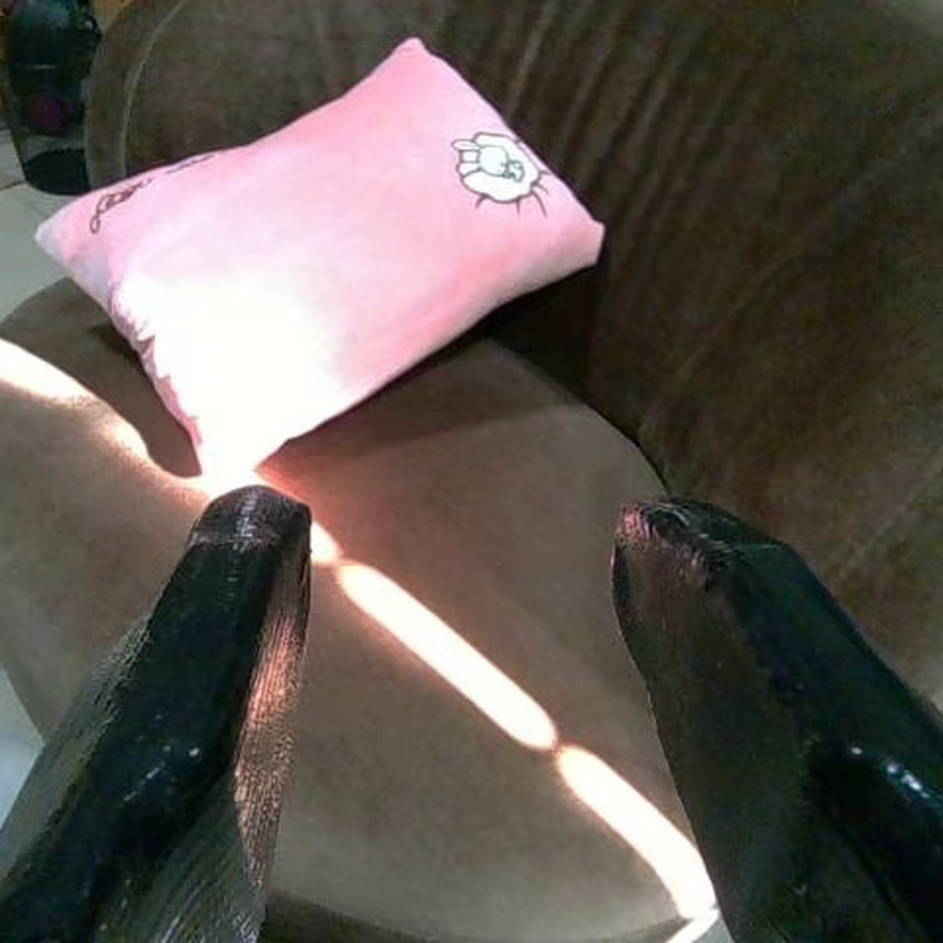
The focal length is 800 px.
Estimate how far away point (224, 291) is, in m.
0.548
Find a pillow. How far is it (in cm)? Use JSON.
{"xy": [277, 274], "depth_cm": 55.7}
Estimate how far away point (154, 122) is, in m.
0.726
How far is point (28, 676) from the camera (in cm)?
51.2
